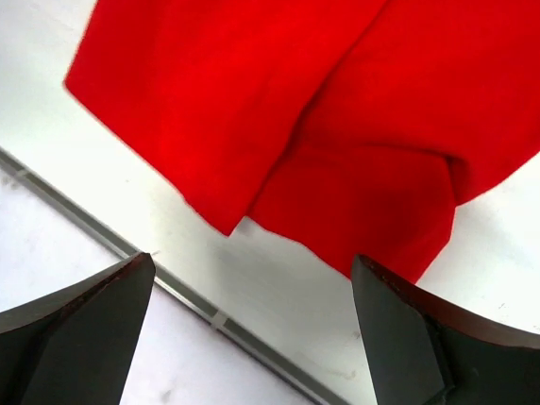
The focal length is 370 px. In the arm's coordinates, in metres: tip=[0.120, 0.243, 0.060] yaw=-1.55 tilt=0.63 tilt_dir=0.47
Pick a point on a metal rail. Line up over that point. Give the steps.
Metal rail: pixel (201, 311)
Spot straight below the gripper: (281, 227)
Gap right in the image: about -0.051 m
Gap up in the image: about -0.062 m
Image right, in the arm's axes = (cos(yaw), sin(yaw)) = (cos(-1.55), sin(-1.55)) = (0.021, -1.000)
Image up, in the arm's axes = (-sin(yaw), cos(yaw)) = (1.000, 0.021)
Move = gap right * image right + gap up * image up = -0.051 * (0.021, -1.000) + (-0.062) * (1.000, 0.021) = (-0.063, 0.050) m
Goal = tip + move = (0.120, 0.243) + (-0.063, 0.050) = (0.057, 0.293) m
Distance to move = sqrt((-0.063)^2 + 0.050^2) = 0.080 m
Lined up before the move (within 0.02 m)? 0.080 >= 0.02, so no
